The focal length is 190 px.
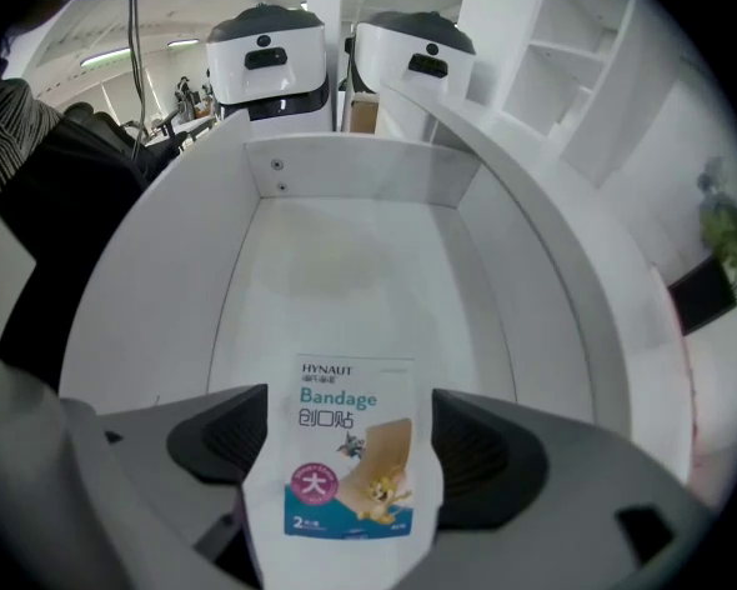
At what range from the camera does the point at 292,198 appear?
0.217m

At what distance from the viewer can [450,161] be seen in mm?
193

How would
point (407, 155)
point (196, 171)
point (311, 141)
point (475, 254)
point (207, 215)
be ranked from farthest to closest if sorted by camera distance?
point (475, 254)
point (407, 155)
point (311, 141)
point (207, 215)
point (196, 171)

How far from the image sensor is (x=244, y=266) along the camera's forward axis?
16.8 cm

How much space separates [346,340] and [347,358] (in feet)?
0.048

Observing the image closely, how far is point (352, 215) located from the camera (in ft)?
0.708

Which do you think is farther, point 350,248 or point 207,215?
point 350,248

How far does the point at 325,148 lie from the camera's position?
17.2 cm

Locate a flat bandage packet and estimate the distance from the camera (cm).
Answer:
[351,450], 11.6 cm

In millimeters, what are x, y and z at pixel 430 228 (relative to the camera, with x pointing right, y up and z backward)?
(78, 83, -226)

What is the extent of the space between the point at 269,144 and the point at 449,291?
248 millimetres

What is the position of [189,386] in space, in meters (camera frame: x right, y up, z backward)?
(-0.134, -0.069, -0.097)

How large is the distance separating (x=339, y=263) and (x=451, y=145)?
0.642 feet

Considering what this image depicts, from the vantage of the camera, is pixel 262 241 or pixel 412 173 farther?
pixel 412 173

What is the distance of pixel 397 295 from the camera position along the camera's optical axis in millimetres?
179

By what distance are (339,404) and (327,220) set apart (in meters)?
0.189

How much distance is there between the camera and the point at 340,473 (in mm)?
107

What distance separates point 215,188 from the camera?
0.122m
